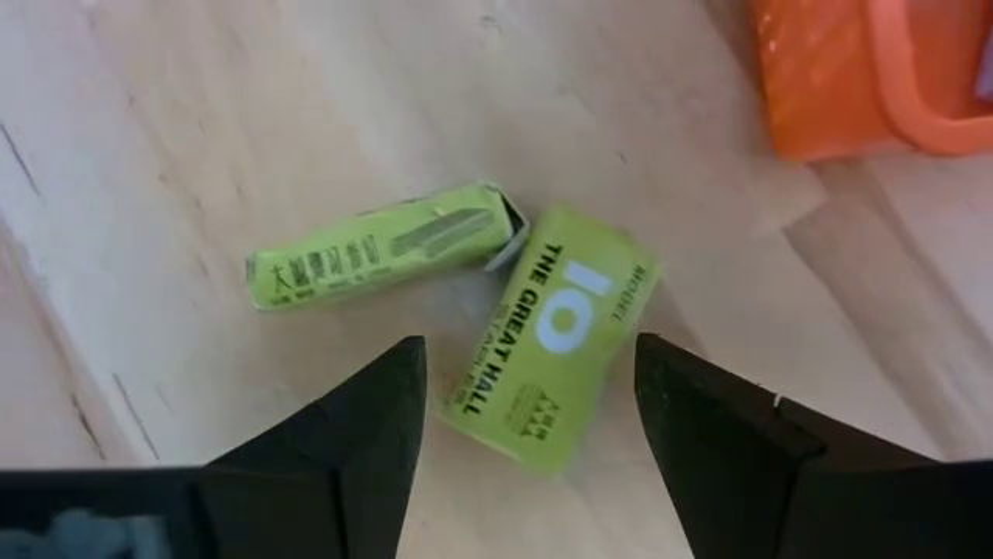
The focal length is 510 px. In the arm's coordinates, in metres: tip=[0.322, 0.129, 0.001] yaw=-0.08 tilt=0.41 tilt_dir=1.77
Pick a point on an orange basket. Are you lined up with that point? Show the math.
Orange basket: at (871, 61)
Going straight down, the gripper lands at: (545, 364)
Error right in the image ≈ 0.045 m
Error up in the image ≈ 0.047 m
Image right, in the arm's axes = (cos(yaw), sin(yaw)) = (cos(-0.08), sin(-0.08)) = (0.997, -0.080)
Image up, in the arm's axes = (-sin(yaw), cos(yaw)) = (0.080, 0.997)
Move = error right × image right + error up × image up = 0.045 × (0.997, -0.080) + 0.047 × (0.080, 0.997) = (0.049, 0.043) m
New position = tip + move = (0.322, 0.129) + (0.049, 0.043) = (0.371, 0.172) m
Length of the move = √(0.049² + 0.043²) = 0.065 m
Lined up (within 0.02 m)? 0.065 ≥ 0.02, so no
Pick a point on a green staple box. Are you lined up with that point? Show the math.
Green staple box: at (522, 402)
Going straight down, the gripper lands at: (545, 364)
Error right in the image ≈ -0.004 m
Error up in the image ≈ -0.008 m
Image right, in the arm's axes = (cos(yaw), sin(yaw)) = (cos(-0.08), sin(-0.08)) = (0.997, -0.080)
Image up, in the arm's axes = (-sin(yaw), cos(yaw)) = (0.080, 0.997)
Move = error right × image right + error up × image up = -0.004 × (0.997, -0.080) + (-0.008) × (0.080, 0.997) = (-0.005, -0.008) m
New position = tip + move = (0.322, 0.129) + (-0.005, -0.008) = (0.317, 0.121) m
Length of the move = √((-0.005)² + (-0.008)²) = 0.009 m
Lined up (within 0.02 m)? 0.009 < 0.02, so yes
